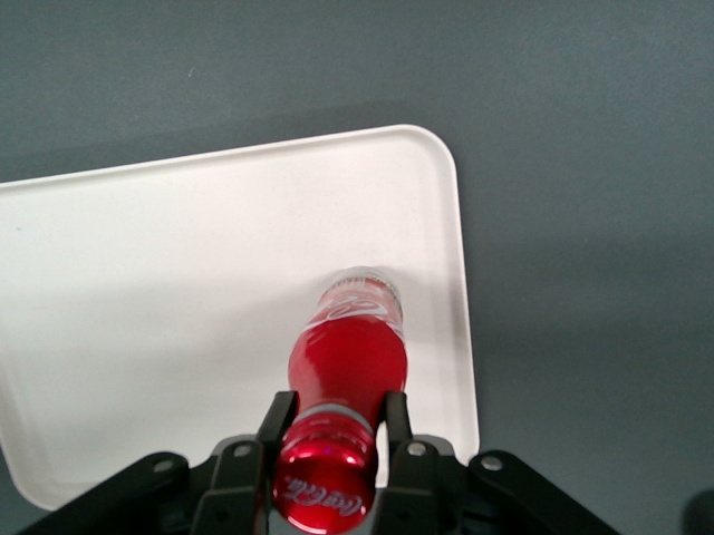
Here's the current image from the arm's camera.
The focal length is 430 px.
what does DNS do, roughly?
turns domain names into IP addresses
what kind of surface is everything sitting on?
It's a plain, dark grey flat surface.
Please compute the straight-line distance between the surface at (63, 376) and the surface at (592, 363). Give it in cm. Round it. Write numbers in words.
Forty-one centimetres.
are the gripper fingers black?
yes, they're black
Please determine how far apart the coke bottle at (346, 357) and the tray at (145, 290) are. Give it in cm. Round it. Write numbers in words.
Twenty-two centimetres.
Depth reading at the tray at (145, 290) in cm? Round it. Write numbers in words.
Thirty-two centimetres.
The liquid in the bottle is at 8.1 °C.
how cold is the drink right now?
The drink is at 8.1 °C.
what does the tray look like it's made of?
white plastic, by the look of it
